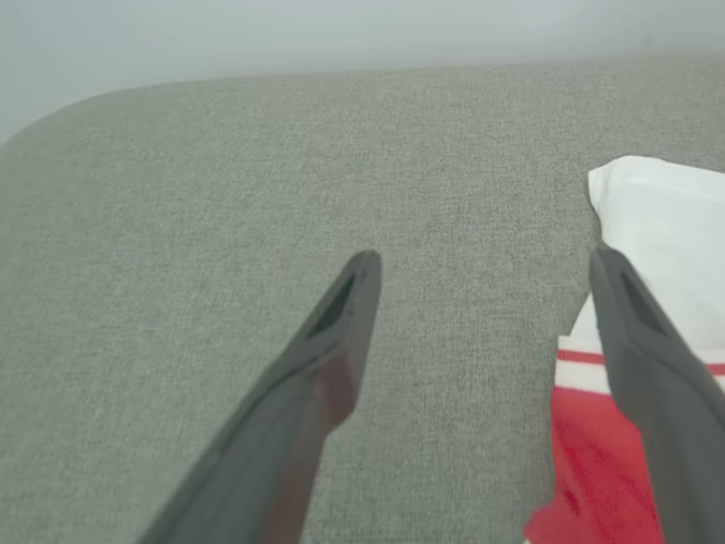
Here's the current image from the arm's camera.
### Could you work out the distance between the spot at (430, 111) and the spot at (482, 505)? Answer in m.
0.209 meters

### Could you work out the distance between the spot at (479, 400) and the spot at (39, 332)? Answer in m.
0.200 meters

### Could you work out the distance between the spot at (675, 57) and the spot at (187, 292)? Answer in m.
0.302 meters

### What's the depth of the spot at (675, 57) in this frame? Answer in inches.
11.1 inches

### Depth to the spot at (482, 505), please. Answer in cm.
16.3 centimeters

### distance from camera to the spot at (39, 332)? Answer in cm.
26.2 centimeters

